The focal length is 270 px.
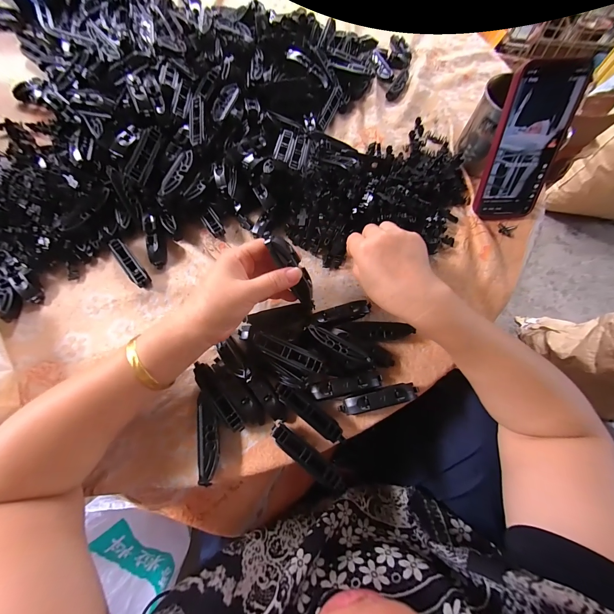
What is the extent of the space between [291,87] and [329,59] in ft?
0.30

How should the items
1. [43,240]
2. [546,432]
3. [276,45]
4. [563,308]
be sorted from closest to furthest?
[546,432] < [43,240] < [276,45] < [563,308]

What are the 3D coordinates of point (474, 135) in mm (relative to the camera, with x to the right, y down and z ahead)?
(230, -235, 368)

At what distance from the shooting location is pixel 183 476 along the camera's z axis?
255 millimetres

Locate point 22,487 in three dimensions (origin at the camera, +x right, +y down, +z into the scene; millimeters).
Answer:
(-211, 134, 199)

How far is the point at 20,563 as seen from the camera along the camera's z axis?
0.556 ft

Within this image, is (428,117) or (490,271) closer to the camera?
(490,271)

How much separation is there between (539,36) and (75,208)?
209.3 centimetres

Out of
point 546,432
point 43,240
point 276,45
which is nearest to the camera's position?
point 546,432

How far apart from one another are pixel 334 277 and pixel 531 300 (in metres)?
1.06

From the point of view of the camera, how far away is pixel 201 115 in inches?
13.33

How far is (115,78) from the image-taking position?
36.5 centimetres

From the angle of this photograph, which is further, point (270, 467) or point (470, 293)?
point (470, 293)

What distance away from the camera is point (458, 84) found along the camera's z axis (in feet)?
1.51

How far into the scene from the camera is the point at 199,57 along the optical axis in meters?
0.36

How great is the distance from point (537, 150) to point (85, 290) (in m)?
0.56

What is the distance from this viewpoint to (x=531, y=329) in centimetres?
95.1

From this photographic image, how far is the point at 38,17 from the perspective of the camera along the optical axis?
1.637 feet

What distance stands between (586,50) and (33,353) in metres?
2.19

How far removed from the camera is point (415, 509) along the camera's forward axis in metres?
0.32

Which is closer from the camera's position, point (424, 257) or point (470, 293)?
point (424, 257)

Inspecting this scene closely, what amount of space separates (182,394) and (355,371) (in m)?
0.18

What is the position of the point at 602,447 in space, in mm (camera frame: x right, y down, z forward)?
(259, 123, 235)
